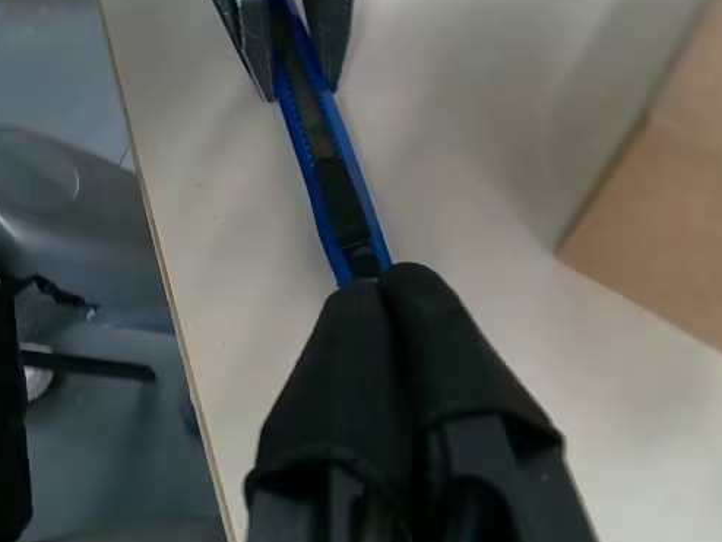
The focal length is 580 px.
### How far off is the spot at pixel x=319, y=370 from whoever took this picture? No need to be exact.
roughly 3 in

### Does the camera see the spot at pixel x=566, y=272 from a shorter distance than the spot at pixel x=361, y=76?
yes

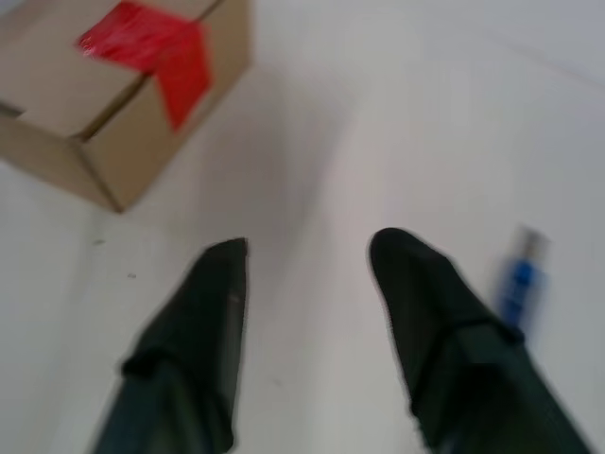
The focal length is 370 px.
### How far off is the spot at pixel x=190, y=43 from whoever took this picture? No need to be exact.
roughly 8 in

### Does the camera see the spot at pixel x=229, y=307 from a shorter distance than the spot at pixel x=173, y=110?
yes

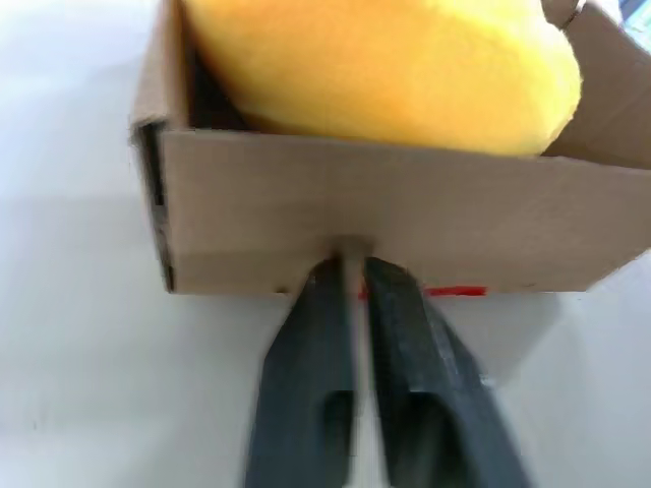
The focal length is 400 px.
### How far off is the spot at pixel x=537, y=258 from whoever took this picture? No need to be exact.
roughly 5 in

